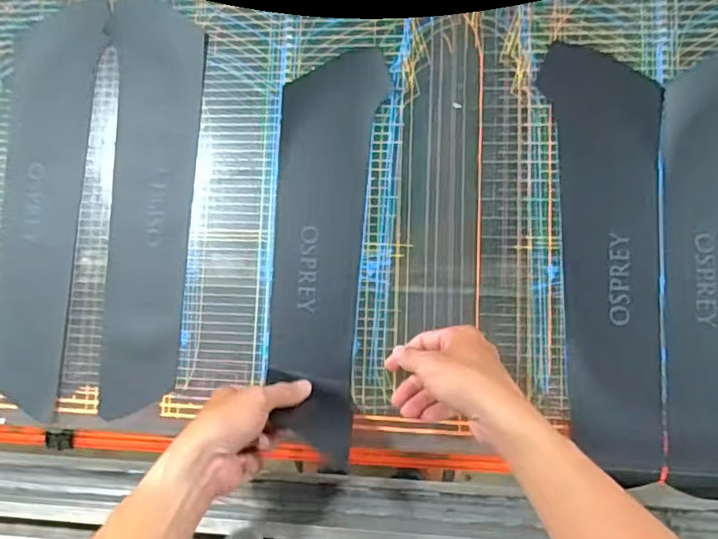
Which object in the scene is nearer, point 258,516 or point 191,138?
point 258,516

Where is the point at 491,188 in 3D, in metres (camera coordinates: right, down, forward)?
(0.139, -0.085, 0.636)

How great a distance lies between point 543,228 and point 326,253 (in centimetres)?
22.6

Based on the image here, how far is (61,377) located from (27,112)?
312 millimetres

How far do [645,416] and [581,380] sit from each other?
0.214ft

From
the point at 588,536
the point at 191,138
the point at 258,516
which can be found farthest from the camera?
the point at 191,138

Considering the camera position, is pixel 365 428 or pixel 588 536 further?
pixel 365 428

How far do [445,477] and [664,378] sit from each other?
0.23 m

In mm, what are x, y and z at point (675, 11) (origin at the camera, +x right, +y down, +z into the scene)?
(335, -274, 655)

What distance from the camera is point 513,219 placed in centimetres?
63.1

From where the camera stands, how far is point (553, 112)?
64.0cm

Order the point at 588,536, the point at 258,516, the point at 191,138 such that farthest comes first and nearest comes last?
the point at 191,138 → the point at 258,516 → the point at 588,536

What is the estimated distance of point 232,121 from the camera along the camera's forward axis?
0.65 metres

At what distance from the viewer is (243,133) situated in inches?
25.67

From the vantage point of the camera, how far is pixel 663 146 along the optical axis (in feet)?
2.10

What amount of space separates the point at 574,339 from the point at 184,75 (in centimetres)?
50.6

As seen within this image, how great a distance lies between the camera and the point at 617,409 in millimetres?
601

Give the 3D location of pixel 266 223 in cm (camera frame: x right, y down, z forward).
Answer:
(-10.2, -5.1, 64.7)

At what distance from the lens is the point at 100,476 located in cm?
64.9

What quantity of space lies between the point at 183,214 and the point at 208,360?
6.37 inches

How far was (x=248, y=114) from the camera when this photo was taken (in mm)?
655

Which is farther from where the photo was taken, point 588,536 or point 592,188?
point 592,188

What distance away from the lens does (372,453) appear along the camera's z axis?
24.12 inches
